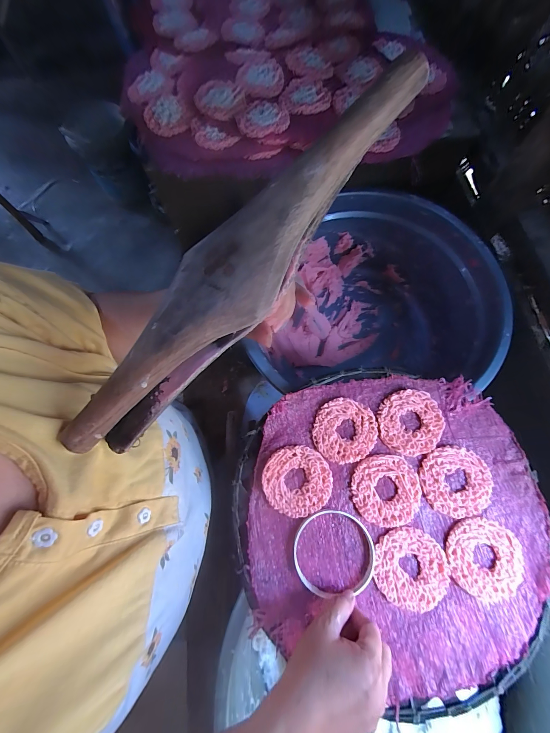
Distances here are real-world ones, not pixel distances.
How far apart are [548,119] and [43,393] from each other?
677mm

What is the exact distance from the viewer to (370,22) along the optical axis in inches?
20.28

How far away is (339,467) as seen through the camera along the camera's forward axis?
35.4 centimetres

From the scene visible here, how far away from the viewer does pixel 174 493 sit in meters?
0.282

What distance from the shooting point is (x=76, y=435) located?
0.645ft

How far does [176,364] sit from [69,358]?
0.380 ft

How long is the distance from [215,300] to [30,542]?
185 mm

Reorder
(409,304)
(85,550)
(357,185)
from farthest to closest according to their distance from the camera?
1. (409,304)
2. (357,185)
3. (85,550)

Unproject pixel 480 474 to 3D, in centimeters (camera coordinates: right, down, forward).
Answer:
(24.7, 13.0, 34.4)

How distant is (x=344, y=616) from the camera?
0.885 feet

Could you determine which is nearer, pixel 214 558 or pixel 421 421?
pixel 421 421

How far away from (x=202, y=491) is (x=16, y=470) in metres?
0.197

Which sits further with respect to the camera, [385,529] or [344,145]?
[385,529]

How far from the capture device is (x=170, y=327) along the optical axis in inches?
7.15

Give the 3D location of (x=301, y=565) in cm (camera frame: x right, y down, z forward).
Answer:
(2.9, 22.4, 32.3)

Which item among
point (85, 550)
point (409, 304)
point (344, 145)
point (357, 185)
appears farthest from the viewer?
point (409, 304)

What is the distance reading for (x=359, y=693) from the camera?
0.736ft

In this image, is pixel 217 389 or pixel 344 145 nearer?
pixel 344 145

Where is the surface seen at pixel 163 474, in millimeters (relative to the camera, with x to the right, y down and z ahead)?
(-108, 105, 277)

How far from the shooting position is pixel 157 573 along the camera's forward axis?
24.4cm

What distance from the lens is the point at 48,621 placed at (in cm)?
17.0

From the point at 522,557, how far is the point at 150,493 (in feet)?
1.324

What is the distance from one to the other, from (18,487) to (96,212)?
186.3cm
